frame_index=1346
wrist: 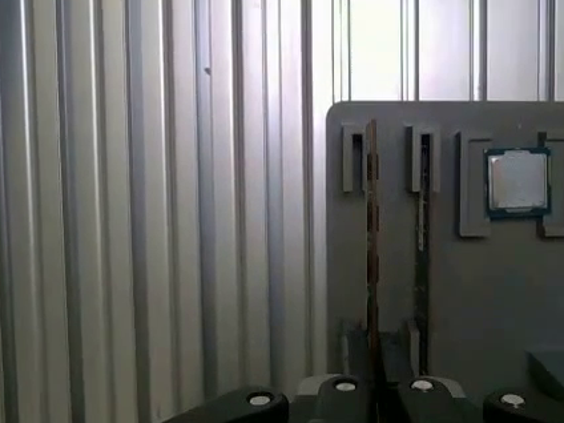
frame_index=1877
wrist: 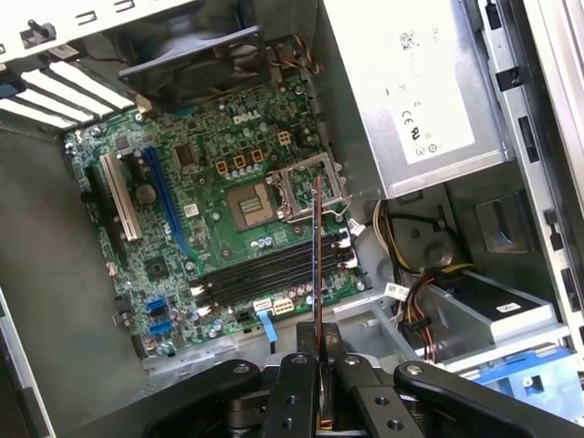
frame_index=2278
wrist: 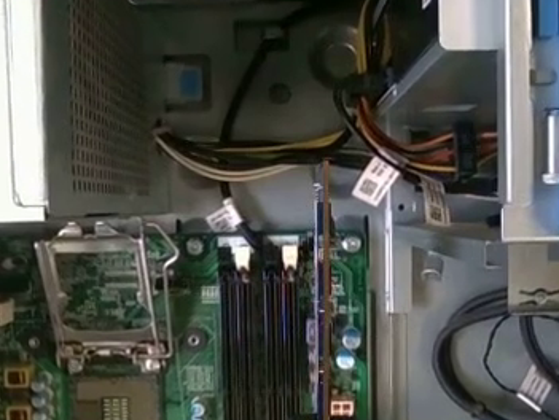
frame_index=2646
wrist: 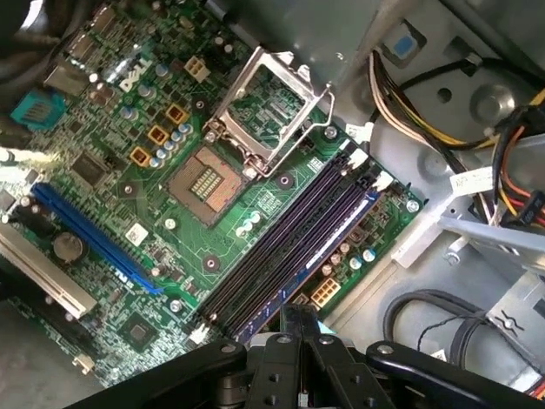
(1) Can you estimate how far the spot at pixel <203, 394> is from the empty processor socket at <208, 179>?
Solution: I get 0.152 meters.
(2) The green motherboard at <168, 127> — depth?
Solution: Approximately 0.230 meters.
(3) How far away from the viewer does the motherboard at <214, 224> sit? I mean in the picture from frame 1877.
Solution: Its depth is about 0.360 meters.
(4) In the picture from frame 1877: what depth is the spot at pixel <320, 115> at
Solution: Close to 0.355 meters.
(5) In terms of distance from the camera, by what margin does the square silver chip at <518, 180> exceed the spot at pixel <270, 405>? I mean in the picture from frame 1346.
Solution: Just about 0.167 meters.
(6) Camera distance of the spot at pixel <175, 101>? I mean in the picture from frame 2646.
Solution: That's 0.229 meters.
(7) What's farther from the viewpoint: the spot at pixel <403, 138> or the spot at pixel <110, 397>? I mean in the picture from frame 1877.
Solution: My answer is the spot at pixel <110, 397>.
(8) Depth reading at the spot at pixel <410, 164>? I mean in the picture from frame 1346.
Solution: The camera is 0.286 meters from the spot at pixel <410, 164>.
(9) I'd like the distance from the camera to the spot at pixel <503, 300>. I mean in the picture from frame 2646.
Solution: I'd say 0.184 meters.
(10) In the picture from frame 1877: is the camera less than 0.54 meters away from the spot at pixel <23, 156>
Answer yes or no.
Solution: Yes
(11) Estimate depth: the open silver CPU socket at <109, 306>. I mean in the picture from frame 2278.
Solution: 0.291 meters.
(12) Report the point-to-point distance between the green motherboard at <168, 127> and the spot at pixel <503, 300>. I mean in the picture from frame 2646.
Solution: Roughly 0.226 meters.
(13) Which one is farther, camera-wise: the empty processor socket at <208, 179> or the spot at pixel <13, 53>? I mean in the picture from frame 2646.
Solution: I'd go with the empty processor socket at <208, 179>.
